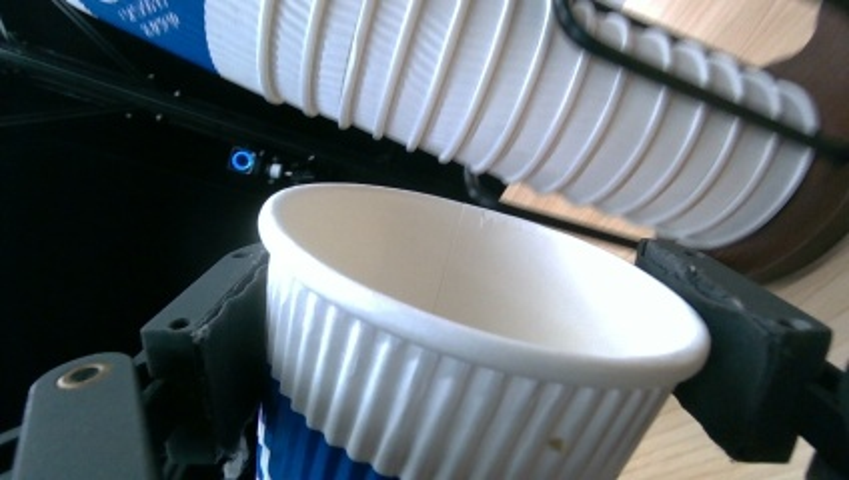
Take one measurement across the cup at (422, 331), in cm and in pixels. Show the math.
Physical size ≈ 6.7 cm
Endpoints: (269, 331), (705, 331)
Size in the image = 705 - 269 = 436 px
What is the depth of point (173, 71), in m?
1.310
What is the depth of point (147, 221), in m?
1.303
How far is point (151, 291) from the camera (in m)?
1.289
